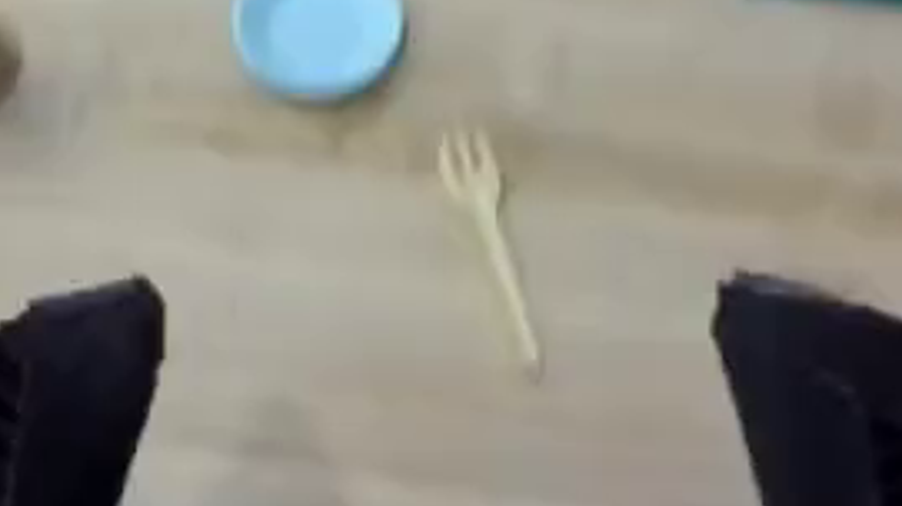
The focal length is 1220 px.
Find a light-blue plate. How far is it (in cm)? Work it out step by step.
Pixel: (317, 11)
Endpoints: (234, 24), (404, 24)
Apparent size = 404 - 234 = 170 px
Real size ≈ 7.9 cm
Distance = focal length · real size / apparent size = 1220 · 7.9 / 170 = 56.7 cm
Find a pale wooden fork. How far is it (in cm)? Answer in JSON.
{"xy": [470, 174], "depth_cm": 54.2}
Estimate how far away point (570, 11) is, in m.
0.584
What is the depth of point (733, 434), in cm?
50.3
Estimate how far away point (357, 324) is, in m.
0.518
